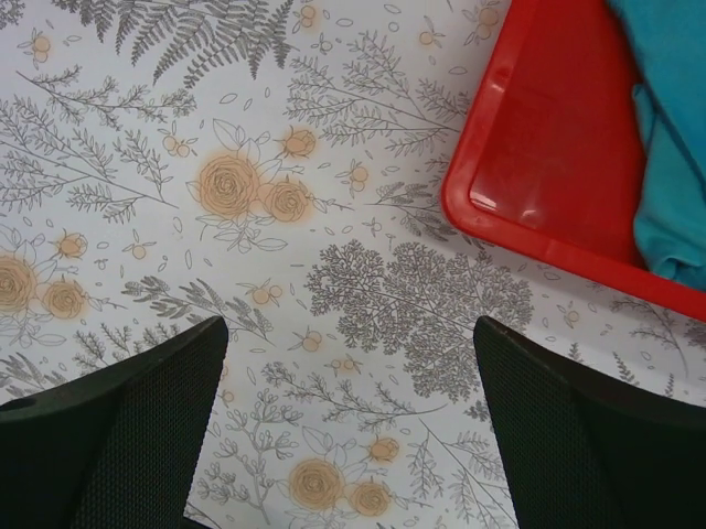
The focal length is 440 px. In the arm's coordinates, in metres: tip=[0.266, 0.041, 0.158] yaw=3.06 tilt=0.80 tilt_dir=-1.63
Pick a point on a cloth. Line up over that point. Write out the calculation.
Cloth: at (675, 143)
Where the gripper would land: (356, 281)
Gap right in the picture ≈ 0.193 m
Gap up in the picture ≈ 0.088 m
Picture right, in the arm's axes = (cos(yaw), sin(yaw)) = (cos(3.06), sin(3.06)) = (-0.997, 0.082)
Picture up, in the arm's axes = (-sin(yaw), cos(yaw)) = (-0.082, -0.997)
Move = gap right × picture right + gap up × picture up = 0.193 × (-0.997, 0.082) + 0.088 × (-0.082, -0.997) = (-0.200, -0.072) m
Target = tip + move = (0.266, 0.041) + (-0.200, -0.072) = (0.066, -0.031) m
Length of the move = √((-0.200)² + (-0.072)²) = 0.213 m
Lined up before moving (within 0.02 m)? 0.213 ≥ 0.02, so no
